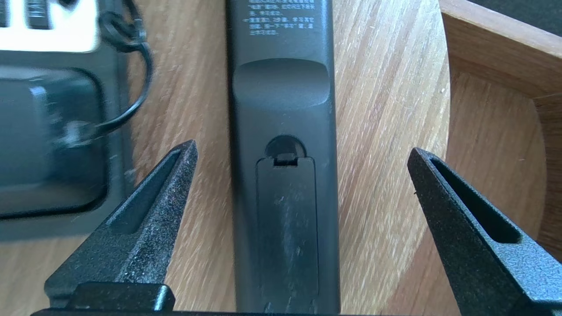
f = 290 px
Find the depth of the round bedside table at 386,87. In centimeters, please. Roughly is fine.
15 cm.
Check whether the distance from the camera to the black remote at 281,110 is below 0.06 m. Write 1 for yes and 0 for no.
0
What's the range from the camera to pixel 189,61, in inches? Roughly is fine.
Around 6 in.
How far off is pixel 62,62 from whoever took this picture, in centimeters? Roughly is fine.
Approximately 11 cm.
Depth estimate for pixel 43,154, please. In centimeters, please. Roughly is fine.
I'd say 10 cm.
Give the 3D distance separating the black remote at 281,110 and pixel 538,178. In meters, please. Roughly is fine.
My estimate is 0.27 m.
